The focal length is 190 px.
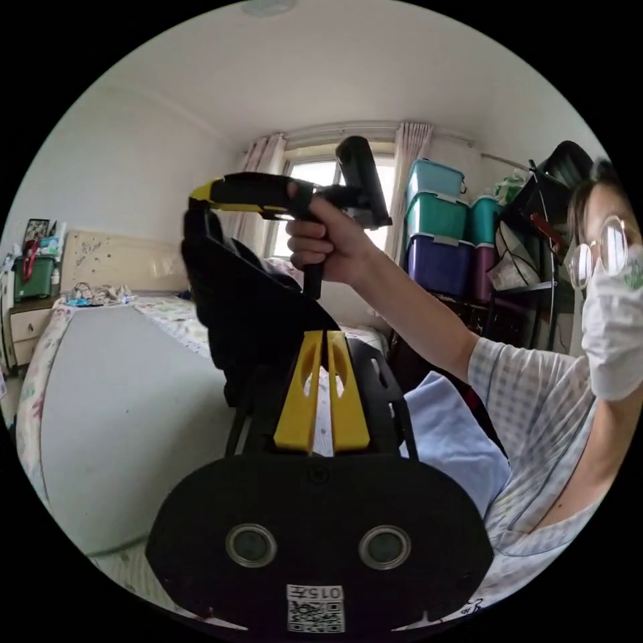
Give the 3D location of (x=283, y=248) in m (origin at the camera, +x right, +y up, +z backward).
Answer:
(-0.636, 1.200, -2.653)

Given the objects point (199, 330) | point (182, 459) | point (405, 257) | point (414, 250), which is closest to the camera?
point (182, 459)

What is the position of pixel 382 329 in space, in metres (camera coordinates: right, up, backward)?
(0.628, -0.017, -2.035)

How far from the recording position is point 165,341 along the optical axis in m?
0.587

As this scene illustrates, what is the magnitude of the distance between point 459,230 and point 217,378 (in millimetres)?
1767

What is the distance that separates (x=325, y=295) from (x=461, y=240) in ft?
5.135

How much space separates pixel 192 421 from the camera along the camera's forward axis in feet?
0.825

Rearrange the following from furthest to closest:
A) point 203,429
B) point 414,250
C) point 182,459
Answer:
point 414,250, point 203,429, point 182,459

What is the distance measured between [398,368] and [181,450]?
54.93 inches

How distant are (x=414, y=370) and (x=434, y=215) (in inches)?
48.12

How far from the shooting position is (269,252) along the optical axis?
275.4 cm

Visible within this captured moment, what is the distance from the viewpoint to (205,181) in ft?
7.007

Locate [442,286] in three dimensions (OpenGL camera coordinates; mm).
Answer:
(856, 307, -1201)

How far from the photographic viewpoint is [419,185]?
118.0 cm

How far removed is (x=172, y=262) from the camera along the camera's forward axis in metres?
2.127

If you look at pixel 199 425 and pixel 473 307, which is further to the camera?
pixel 473 307

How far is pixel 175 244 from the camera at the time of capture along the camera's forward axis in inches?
83.24

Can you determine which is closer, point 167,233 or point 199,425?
point 199,425

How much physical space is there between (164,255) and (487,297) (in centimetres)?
365.9

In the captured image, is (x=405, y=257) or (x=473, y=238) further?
(x=405, y=257)

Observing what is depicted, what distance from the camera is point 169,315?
1.073m

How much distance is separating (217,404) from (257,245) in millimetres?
2682

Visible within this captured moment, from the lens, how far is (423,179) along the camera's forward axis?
1.158 meters
